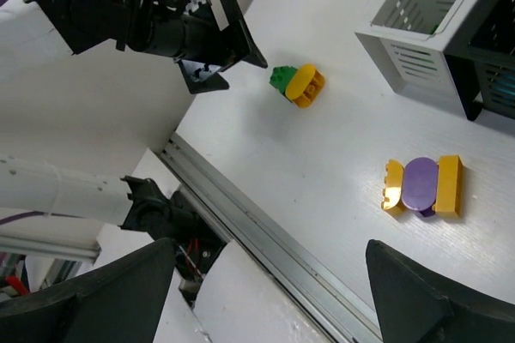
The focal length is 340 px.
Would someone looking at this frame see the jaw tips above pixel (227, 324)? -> Yep.
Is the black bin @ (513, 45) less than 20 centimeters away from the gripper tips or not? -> Nope.
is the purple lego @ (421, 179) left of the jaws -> Nope.
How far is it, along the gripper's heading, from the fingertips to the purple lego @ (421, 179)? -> 18 centimeters.
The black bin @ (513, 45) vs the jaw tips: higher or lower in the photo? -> Higher.
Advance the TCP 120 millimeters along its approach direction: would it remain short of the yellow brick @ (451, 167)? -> Yep.
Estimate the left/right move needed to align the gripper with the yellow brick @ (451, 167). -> Right 19 centimeters.
